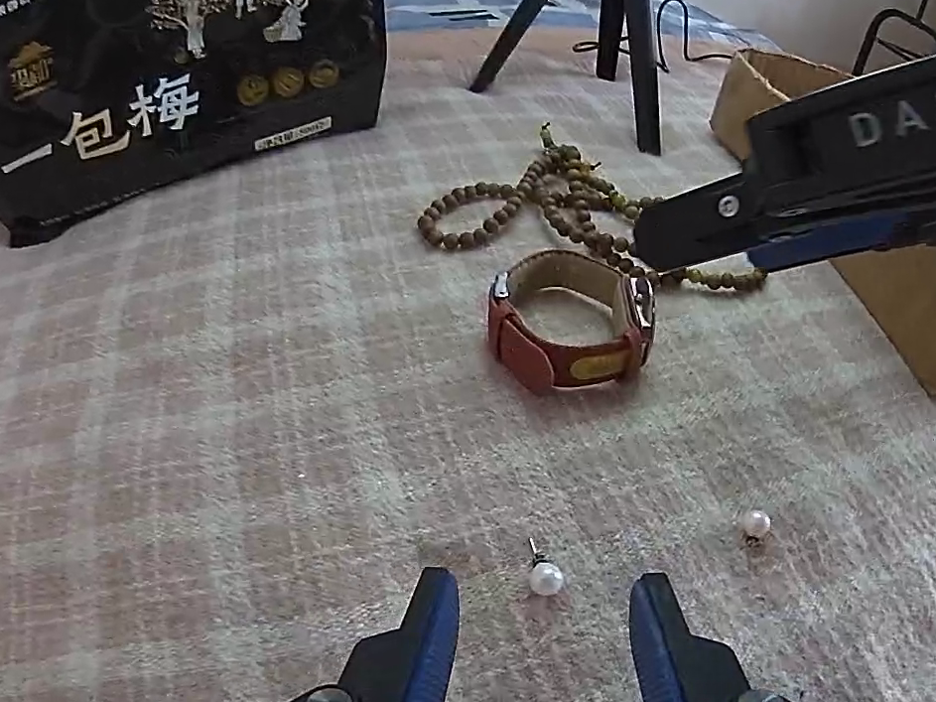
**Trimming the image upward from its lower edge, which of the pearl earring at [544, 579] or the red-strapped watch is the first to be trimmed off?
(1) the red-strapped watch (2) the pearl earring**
(2)

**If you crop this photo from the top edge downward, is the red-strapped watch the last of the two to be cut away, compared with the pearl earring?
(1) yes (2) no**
(2)

